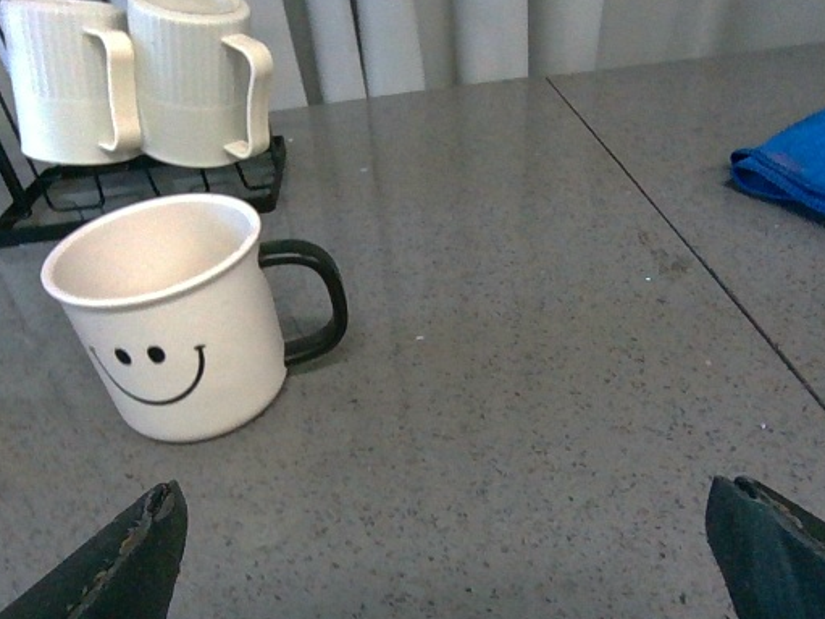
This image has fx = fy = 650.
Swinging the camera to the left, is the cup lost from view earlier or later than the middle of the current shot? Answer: Later.
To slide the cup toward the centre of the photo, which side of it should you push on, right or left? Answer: Left.
